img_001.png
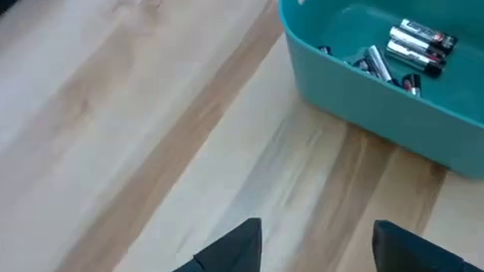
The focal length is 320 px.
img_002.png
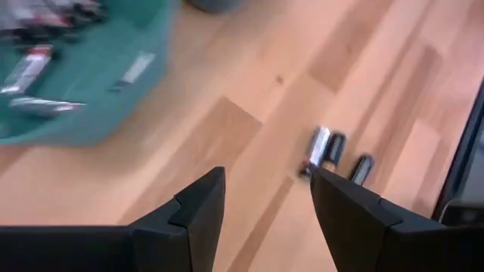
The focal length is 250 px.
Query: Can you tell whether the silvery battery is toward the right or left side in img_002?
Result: Left
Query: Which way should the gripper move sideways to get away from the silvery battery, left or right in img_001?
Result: Left
